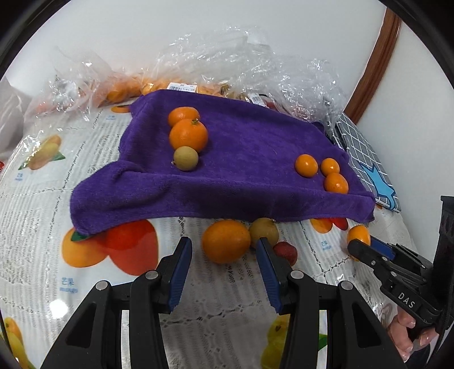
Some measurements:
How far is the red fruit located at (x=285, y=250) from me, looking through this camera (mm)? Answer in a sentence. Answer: Measured from the camera, the red fruit located at (x=285, y=250) is 128 mm away.
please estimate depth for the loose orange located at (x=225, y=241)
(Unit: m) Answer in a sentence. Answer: Measured from the camera, the loose orange located at (x=225, y=241) is 0.114 m away.
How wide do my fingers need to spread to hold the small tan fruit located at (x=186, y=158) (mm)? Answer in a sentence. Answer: The physical width of the small tan fruit located at (x=186, y=158) comes out to 25 mm.
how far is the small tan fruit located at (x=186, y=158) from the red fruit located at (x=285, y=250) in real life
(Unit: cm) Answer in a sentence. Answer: Taking depth into account, the red fruit located at (x=285, y=250) and the small tan fruit located at (x=186, y=158) are 11.9 cm apart.
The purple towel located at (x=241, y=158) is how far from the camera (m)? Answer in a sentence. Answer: The range from the camera to the purple towel located at (x=241, y=158) is 0.214 m.
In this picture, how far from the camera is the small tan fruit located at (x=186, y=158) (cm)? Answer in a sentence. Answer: The small tan fruit located at (x=186, y=158) sits 16.0 cm from the camera.
